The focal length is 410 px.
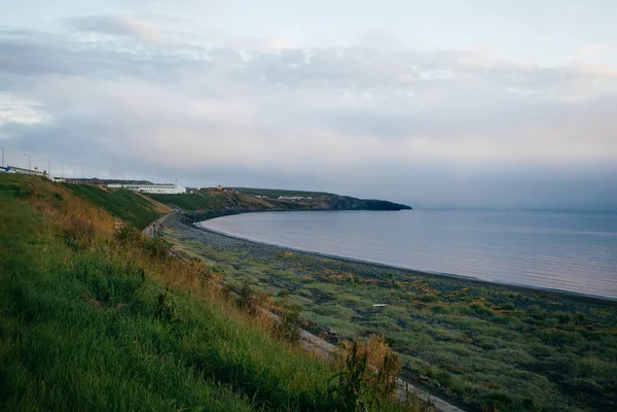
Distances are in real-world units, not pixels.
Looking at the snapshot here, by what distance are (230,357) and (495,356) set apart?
9912 millimetres

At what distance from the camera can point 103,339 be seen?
511 cm

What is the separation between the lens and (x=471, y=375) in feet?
33.5

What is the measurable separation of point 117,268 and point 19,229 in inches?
182

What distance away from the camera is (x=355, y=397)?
14.4 feet

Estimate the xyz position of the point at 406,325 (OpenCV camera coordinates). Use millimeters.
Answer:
(3601, 4393, 15055)

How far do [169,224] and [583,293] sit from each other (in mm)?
51749

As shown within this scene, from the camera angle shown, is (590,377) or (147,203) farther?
(147,203)

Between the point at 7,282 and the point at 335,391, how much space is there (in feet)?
17.6

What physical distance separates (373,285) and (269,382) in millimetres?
20248

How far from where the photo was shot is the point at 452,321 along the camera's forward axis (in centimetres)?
1619

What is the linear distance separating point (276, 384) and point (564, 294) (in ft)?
90.9

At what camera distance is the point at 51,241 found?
1058 centimetres

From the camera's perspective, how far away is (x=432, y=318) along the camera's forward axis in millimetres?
16609

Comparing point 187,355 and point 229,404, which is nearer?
point 229,404

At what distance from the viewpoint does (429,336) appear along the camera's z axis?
13688mm

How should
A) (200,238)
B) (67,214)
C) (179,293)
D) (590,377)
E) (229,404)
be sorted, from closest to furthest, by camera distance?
(229,404) < (179,293) < (590,377) < (67,214) < (200,238)

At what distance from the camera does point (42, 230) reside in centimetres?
1180

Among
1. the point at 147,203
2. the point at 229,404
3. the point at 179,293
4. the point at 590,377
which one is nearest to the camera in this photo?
the point at 229,404

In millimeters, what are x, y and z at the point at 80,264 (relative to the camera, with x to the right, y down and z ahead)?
(-4928, 1257, 8883)

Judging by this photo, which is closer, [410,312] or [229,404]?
[229,404]

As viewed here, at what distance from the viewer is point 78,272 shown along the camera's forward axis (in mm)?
8180

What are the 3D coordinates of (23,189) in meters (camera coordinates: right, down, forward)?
(-15.62, -0.93, 22.47)
